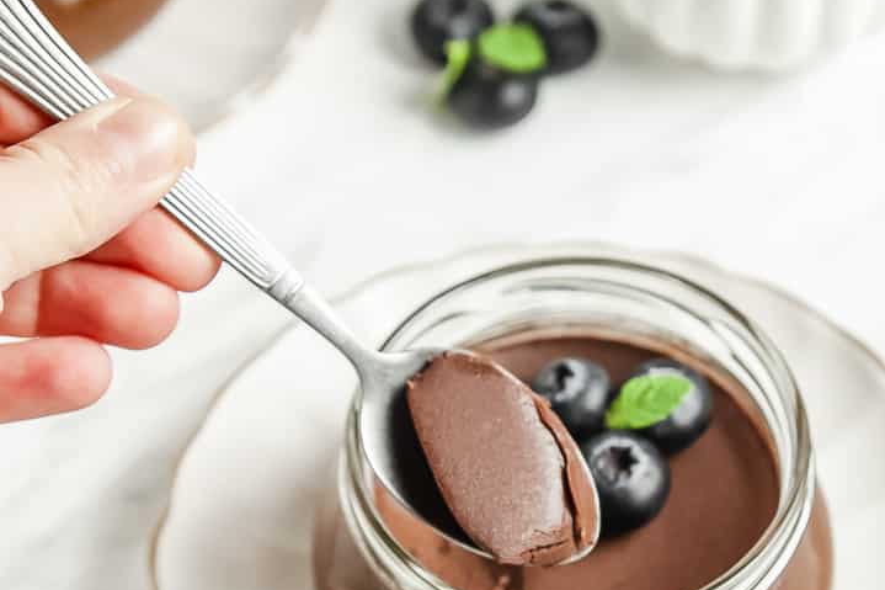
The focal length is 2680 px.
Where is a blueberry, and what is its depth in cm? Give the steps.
Position in the image: (627, 478)
Edges: (614, 429), (638, 525)
Size in the image = √((638 − 614)² + (525 − 429)²) = 99 px
Real size ≈ 1.6 cm
Depth = focal length × real size / size in the image = 2680 × 1.6 / 99 = 43.3 cm
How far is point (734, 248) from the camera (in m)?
0.548
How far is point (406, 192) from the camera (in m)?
0.557
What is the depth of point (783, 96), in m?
0.574
